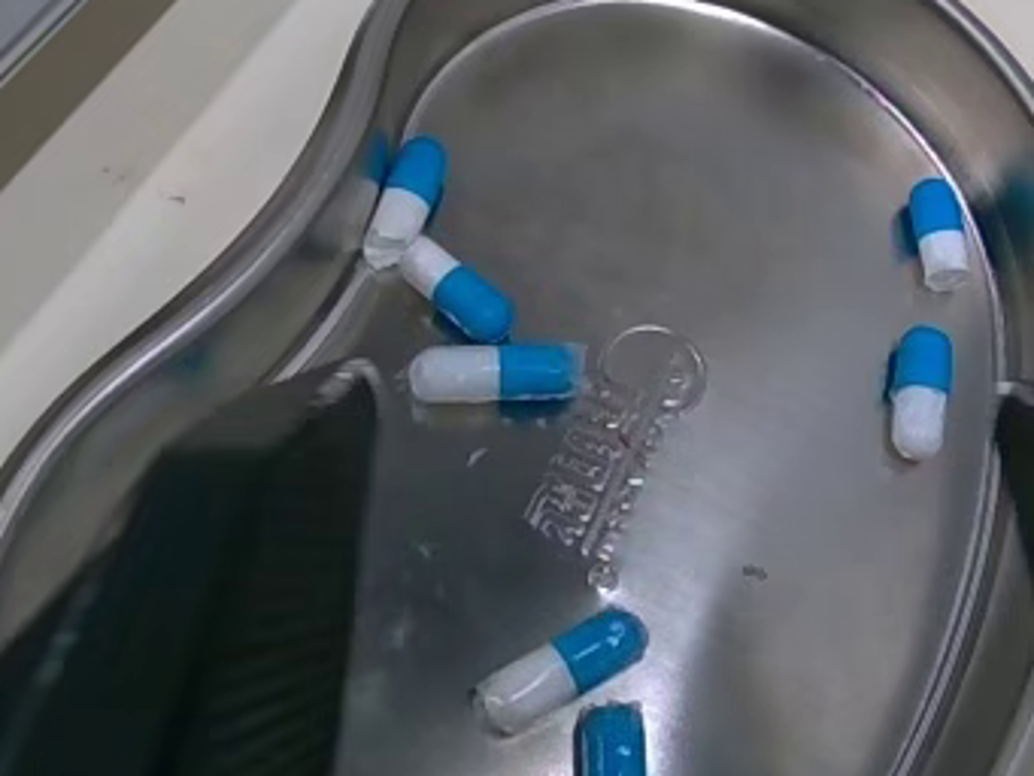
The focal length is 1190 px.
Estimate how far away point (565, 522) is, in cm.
16.4
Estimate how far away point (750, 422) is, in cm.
17.7
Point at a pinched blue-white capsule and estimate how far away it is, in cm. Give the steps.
Position in the image: (465, 298)
Edges: (409, 245), (504, 334)
Span in the image = sqrt((504 - 409)**2 + (334 - 245)**2) = 130 px
Real span ~ 1.9 cm
Distance = focal length * real span / span in the image = 1190 * 1.9 / 130 = 17.4 cm
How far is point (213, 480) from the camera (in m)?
0.074
